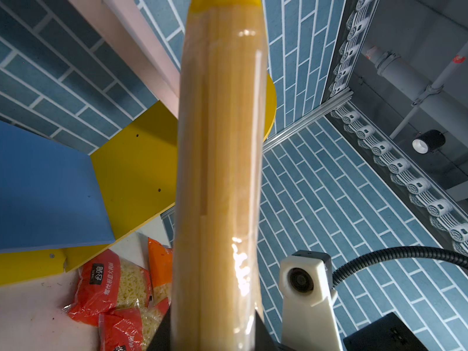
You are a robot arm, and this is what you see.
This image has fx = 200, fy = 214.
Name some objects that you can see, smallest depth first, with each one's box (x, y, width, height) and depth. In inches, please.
red pasta bag: [99, 298, 70, 53]; 17.0 in
red pasta bag: [66, 250, 86, 76]; 17.6 in
orange snack bag: [148, 238, 25, 66]; 26.3 in

